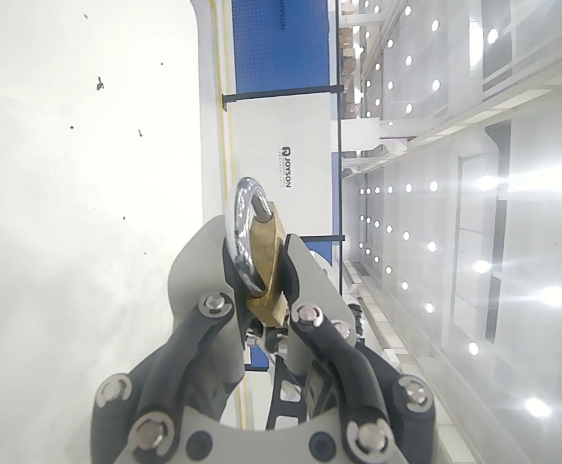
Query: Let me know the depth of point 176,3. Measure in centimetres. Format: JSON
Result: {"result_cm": 39.6}
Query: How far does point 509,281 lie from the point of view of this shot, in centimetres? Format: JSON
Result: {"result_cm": 411.6}
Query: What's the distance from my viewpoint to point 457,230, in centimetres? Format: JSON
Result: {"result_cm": 505.3}
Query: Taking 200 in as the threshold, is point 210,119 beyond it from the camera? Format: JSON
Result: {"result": false}
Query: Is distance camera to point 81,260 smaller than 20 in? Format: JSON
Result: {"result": true}
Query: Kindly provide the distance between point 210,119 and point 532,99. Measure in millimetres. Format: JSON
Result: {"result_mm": 4085}
